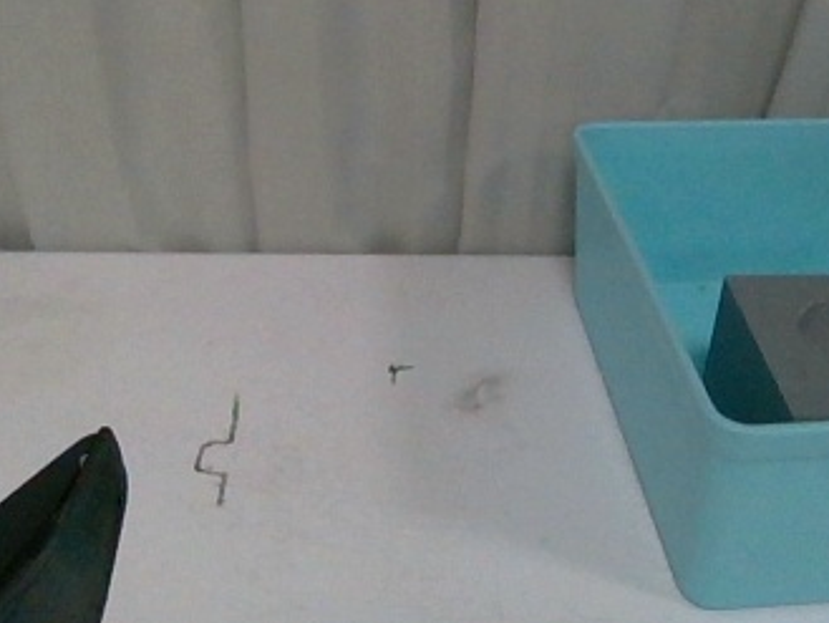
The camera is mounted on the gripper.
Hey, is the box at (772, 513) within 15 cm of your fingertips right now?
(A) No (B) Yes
A
